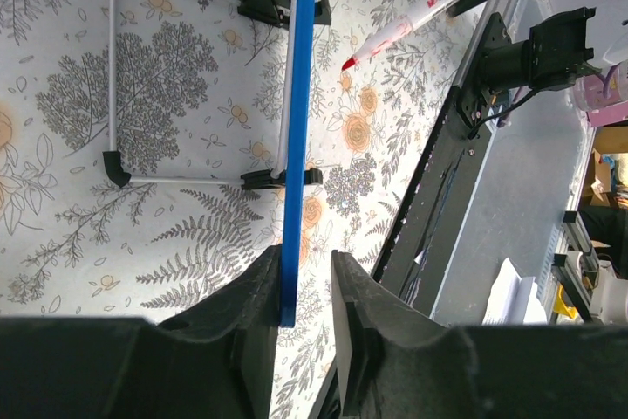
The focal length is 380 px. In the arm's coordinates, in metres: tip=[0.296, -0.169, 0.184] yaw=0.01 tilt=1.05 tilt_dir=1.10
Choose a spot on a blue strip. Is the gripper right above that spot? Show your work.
Blue strip: at (289, 307)
Going straight down, the gripper lands at: (167, 239)
Error right in the image ≈ -0.020 m, ignoring height (the point only appears right of the landing spot because of the viewpoint)
Error up in the image ≈ -0.013 m
Image right, in the arm's axes = (cos(yaw), sin(yaw)) = (cos(0.01), sin(0.01)) = (1.000, 0.010)
Image up, in the arm's axes = (-sin(yaw), cos(yaw)) = (-0.010, 1.000)
Move = error right · image right + error up · image up = -0.020 · (1.000, 0.010) + (-0.013) · (-0.010, 1.000) = (-0.020, -0.013) m
Goal = tip + move = (0.296, -0.169) + (-0.020, -0.013) = (0.276, -0.182) m
Length of the move = √((-0.020)² + (-0.013)²) = 0.024 m
Lined up (within 0.02 m)? 0.024 ≥ 0.02, so no
